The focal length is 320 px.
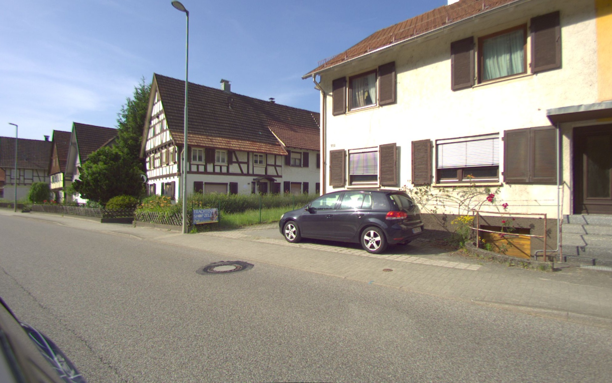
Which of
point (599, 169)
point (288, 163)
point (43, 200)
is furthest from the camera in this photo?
point (43, 200)

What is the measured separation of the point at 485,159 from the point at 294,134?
2242 centimetres

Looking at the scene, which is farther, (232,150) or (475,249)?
(232,150)

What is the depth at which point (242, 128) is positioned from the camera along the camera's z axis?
1022 inches

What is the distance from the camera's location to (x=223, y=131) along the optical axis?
2437 cm

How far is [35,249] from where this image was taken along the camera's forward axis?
9366 millimetres

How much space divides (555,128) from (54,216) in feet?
92.0

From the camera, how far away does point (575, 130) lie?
278 inches

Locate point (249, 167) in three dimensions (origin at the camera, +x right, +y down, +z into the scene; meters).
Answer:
(-4.01, -1.71, 24.43)

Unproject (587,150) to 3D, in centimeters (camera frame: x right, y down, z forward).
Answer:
(636, -86, 705)

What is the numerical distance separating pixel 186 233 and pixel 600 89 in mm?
12143

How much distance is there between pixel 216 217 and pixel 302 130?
20.2 meters

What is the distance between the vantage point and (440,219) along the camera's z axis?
29.3ft

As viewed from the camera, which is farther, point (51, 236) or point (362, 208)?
point (51, 236)

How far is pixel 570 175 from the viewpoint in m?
7.05

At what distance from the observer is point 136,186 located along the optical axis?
842 inches

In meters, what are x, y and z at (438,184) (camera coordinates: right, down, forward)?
(3.91, -0.16, 9.08)

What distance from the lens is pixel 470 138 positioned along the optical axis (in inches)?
335

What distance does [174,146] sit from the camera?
2022cm

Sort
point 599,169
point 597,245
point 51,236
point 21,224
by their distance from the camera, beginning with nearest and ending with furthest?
1. point 597,245
2. point 599,169
3. point 51,236
4. point 21,224

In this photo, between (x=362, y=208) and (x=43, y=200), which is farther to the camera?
(x=43, y=200)

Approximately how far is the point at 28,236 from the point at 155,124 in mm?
14426

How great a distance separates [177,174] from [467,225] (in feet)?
58.9
